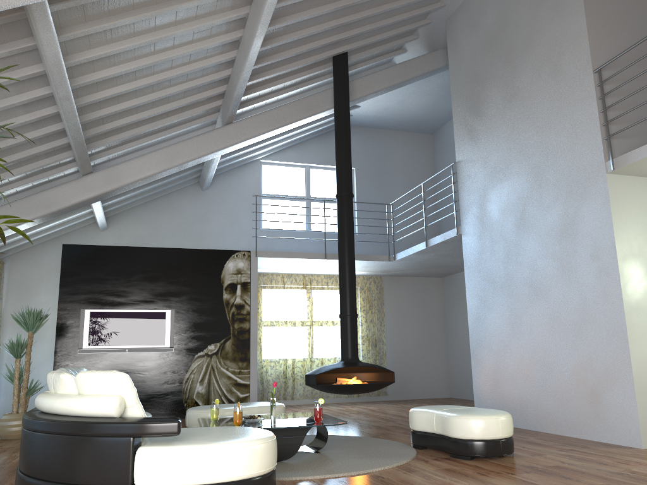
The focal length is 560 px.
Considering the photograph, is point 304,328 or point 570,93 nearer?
point 570,93

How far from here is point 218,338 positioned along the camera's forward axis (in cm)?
878

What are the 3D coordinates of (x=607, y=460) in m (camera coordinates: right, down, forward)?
(2.20, 1.69, 4.35)

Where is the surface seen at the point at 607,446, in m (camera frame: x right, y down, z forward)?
(2.55, 1.83, 5.03)

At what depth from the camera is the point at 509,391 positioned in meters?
6.62

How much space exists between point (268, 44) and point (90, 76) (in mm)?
2099

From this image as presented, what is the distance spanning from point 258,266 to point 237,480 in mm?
7106

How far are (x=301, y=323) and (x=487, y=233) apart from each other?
9.43 m

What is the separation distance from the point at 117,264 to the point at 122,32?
436cm

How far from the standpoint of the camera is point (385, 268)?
35.1 ft

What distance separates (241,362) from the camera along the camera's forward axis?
8.80 metres

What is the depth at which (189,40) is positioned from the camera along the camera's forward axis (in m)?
5.74

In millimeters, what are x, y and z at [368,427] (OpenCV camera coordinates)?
(544, 2258, 6847)

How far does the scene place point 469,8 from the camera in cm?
784

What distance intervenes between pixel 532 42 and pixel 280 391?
10714mm

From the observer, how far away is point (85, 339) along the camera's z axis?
8.16 m

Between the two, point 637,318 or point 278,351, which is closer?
point 637,318

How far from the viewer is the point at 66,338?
8134 millimetres

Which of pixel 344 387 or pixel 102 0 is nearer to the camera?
pixel 102 0

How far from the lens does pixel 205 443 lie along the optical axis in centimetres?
313

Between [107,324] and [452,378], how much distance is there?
684cm

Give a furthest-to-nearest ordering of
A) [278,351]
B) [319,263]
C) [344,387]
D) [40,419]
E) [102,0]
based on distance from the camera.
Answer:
[278,351]
[319,263]
[344,387]
[102,0]
[40,419]

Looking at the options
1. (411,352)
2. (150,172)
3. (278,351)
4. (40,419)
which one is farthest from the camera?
(278,351)
